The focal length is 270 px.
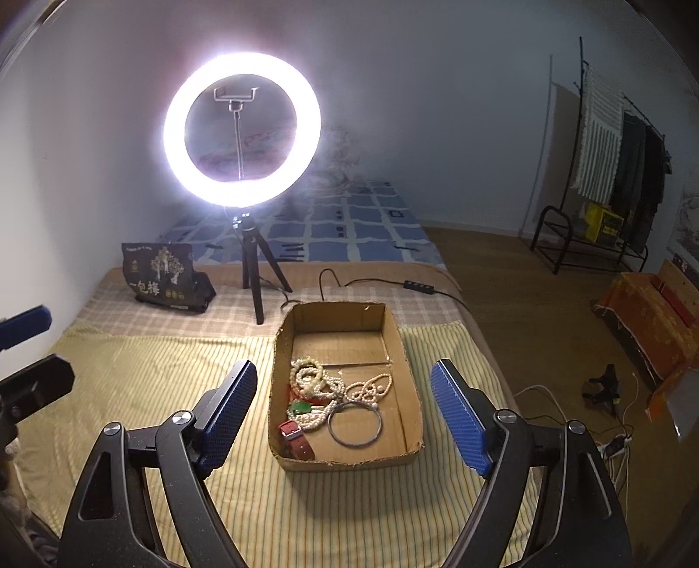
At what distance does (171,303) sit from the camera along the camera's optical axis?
1.595 feet

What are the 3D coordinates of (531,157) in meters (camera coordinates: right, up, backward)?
(1.343, 0.957, -1.410)

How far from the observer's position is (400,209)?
1.105 m

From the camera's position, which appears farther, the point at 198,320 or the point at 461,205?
the point at 461,205

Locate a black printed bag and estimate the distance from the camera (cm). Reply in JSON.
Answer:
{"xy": [164, 279], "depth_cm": 47.0}

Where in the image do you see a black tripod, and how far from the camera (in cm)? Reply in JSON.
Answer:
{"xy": [257, 279], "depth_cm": 48.3}

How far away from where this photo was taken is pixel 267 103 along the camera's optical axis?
1.053 ft

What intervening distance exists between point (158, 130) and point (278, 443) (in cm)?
110.9

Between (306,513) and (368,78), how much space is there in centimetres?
177.8

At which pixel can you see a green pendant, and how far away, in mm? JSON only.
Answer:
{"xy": [298, 409], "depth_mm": 337}

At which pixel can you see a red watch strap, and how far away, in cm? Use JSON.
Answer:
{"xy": [296, 438], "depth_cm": 25.2}

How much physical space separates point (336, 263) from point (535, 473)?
61.7cm

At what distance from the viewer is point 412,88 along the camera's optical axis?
4.018 feet

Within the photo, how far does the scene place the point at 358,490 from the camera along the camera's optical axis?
0.834ft

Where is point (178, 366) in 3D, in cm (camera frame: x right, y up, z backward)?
(-28.3, -13.1, -38.5)

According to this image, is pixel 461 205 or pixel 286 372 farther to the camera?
pixel 461 205

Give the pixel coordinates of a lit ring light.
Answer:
[242,131]

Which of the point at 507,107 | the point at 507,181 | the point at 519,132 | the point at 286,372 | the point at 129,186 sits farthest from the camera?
the point at 507,181

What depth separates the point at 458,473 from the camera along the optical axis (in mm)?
265

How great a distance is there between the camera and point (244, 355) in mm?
419

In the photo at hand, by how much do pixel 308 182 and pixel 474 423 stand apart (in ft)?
3.910

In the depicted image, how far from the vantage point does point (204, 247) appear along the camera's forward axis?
29.95 inches

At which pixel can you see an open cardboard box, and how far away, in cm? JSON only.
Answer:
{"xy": [395, 332], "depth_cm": 40.0}
